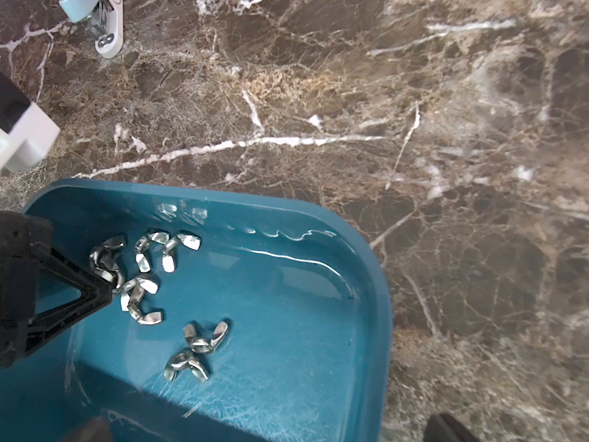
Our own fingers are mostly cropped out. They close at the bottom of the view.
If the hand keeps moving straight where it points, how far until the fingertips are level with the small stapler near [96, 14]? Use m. about 0.287 metres
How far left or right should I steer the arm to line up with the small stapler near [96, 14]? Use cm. left by 15.1 centimetres
